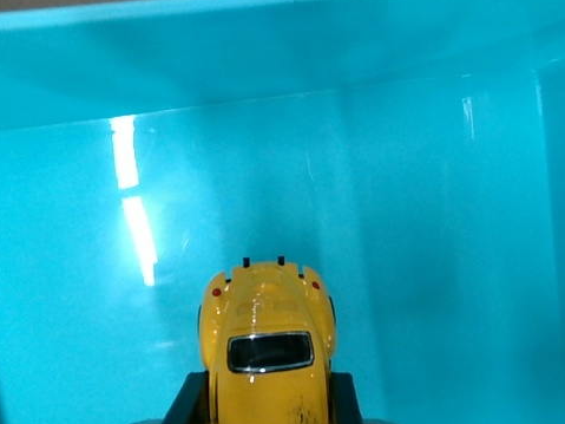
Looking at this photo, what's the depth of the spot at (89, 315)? 8.6 inches
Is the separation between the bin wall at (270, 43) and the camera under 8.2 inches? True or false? true
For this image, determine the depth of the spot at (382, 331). 9.2 inches
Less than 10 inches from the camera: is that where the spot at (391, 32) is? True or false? true
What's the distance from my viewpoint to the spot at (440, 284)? 9.2 inches
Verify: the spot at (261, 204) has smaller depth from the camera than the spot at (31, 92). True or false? false
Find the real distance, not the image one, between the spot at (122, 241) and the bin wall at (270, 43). 4.7 inches
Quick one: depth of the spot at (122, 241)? 8.5 inches
